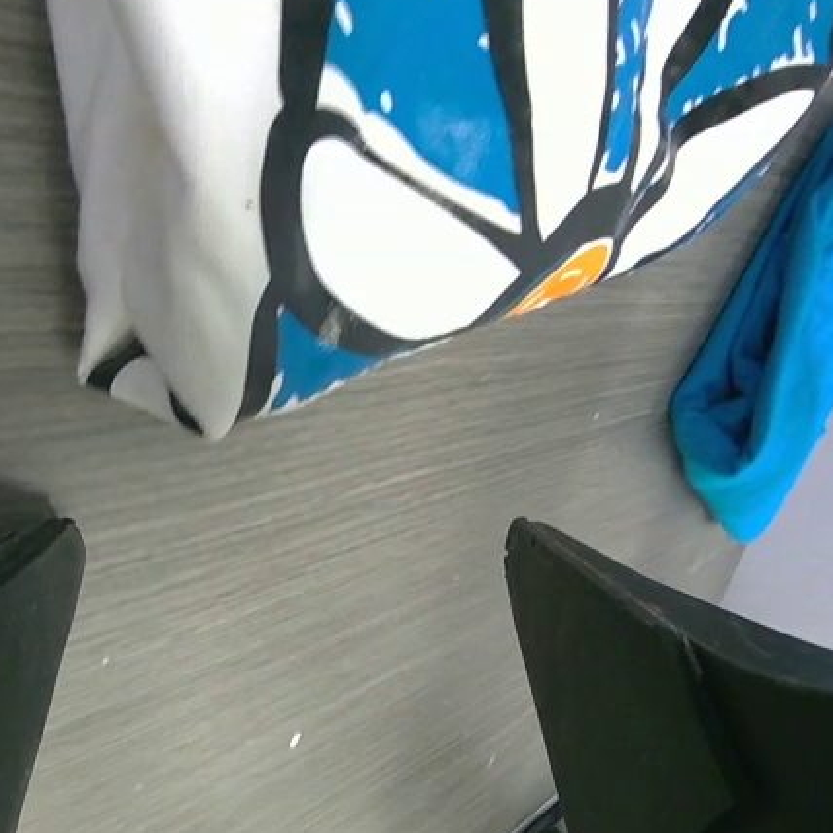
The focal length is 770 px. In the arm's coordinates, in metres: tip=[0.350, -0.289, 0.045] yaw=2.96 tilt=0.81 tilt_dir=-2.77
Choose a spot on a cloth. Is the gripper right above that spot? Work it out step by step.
Cloth: pixel (339, 170)
Going straight down, the gripper lands at: (191, 472)
Error right in the picture ≈ 0.000 m
Error up in the picture ≈ 0.069 m
Picture right, in the arm's axes = (cos(yaw), sin(yaw)) = (cos(2.96), sin(2.96)) = (-0.984, 0.181)
Picture up, in the arm's axes = (-sin(yaw), cos(yaw)) = (-0.181, -0.984)
Move = error right × picture right + error up × picture up = 0.000 × (-0.984, 0.181) + 0.069 × (-0.181, -0.984) = (-0.012, -0.068) m
Goal = tip + move = (0.350, -0.289) + (-0.012, -0.068) = (0.338, -0.357) m
Length of the move = √((-0.012)² + (-0.068)²) = 0.069 m
Lined up (within 0.02 m)? 0.069 ≥ 0.02, so no
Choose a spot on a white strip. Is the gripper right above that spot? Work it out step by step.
White strip: pixel (392, 253)
Going straight down, the gripper lands at: (191, 472)
Error right in the picture ≈ 0.014 m
Error up in the picture ≈ 0.054 m
Picture right, in the arm's axes = (cos(yaw), sin(yaw)) = (cos(2.96), sin(2.96)) = (-0.984, 0.181)
Picture up, in the arm's axes = (-sin(yaw), cos(yaw)) = (-0.181, -0.984)
Move = error right × picture right + error up × picture up = 0.014 × (-0.984, 0.181) + 0.054 × (-0.181, -0.984) = (-0.024, -0.051) m
Goal = tip + move = (0.350, -0.289) + (-0.024, -0.051) = (0.326, -0.340) m
Length of the move = √((-0.024)² + (-0.051)²) = 0.056 m
Lined up (within 0.02 m)? 0.056 ≥ 0.02, so no
